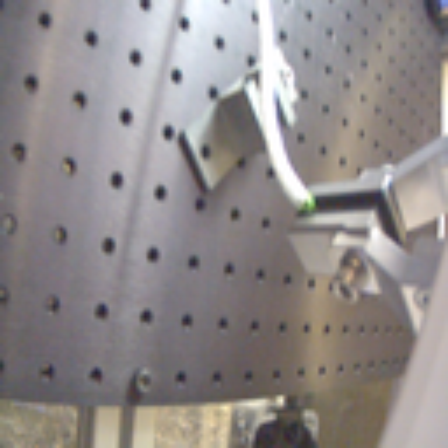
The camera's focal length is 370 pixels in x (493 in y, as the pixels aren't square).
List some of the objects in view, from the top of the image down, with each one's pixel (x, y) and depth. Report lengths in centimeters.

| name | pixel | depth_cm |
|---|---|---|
| metal bracket | [229, 131] | 21.6 |
| silver screw | [141, 379] | 19.0 |

